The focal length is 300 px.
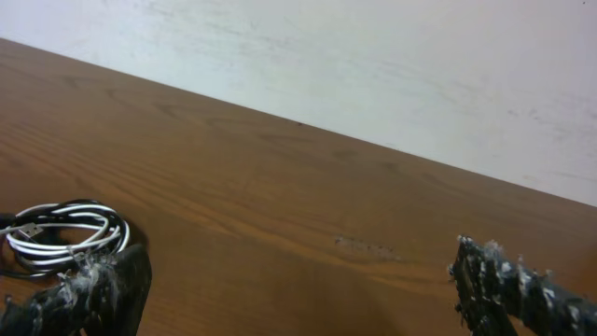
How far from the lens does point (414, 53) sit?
520 millimetres

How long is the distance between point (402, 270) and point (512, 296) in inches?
11.25

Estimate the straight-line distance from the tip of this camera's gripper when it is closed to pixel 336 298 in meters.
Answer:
0.216

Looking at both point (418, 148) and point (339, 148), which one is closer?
point (339, 148)

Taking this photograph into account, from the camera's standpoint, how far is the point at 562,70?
1.607 ft

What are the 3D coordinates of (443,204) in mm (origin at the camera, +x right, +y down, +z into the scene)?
(230, 60, 470)

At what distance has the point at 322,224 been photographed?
371mm

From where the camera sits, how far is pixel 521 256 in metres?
0.402

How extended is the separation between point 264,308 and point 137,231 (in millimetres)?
149

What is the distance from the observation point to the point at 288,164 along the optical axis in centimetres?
47.2

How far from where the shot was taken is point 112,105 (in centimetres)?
51.1

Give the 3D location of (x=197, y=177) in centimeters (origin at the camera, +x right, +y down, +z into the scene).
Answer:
(-12.9, 1.5, 39.6)

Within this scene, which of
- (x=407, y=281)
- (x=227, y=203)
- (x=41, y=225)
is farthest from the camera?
(x=227, y=203)

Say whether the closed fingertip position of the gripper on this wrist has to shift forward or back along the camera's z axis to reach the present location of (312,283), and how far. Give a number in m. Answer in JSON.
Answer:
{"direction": "forward", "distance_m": 0.201}

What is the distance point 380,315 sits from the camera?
0.281 meters

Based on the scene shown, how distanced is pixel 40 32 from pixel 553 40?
0.968 m

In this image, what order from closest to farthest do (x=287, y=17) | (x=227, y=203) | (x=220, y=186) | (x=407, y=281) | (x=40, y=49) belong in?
1. (x=407, y=281)
2. (x=227, y=203)
3. (x=220, y=186)
4. (x=287, y=17)
5. (x=40, y=49)

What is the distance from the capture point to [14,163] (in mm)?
345

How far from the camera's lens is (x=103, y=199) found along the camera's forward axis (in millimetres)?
329

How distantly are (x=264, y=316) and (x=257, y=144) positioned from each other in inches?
11.91

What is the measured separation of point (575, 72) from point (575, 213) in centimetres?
24.9

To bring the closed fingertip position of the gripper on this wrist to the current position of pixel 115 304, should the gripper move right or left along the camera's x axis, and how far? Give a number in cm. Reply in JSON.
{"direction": "left", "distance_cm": 4.6}

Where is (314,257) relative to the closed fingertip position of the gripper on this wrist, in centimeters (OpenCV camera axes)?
(2.1, 6.2, 23.0)

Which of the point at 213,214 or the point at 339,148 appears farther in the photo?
the point at 339,148

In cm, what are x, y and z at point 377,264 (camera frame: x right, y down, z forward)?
(9.0, 10.8, 33.5)

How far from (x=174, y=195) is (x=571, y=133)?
662mm

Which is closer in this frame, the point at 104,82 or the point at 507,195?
the point at 507,195
